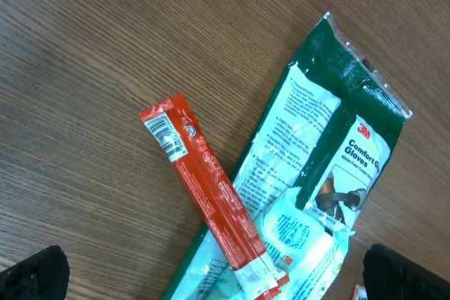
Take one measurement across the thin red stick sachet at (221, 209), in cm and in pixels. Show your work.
Actual size: about 15.0 cm
Endpoints: (160, 103), (271, 297)
Apparent size = sqrt((271 - 160)^2 + (297 - 103)^2) = 224 px
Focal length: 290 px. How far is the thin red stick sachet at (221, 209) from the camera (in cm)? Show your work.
Depth = focal length * actual size / apparent size = 290 * 15.0 / 224 = 19.4 cm
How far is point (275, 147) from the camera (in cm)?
21.7
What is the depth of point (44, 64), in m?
0.167
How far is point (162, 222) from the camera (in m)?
0.204
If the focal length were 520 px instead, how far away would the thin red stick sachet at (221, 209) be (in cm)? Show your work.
Depth = focal length * actual size / apparent size = 520 * 15.0 / 224 = 34.8 cm
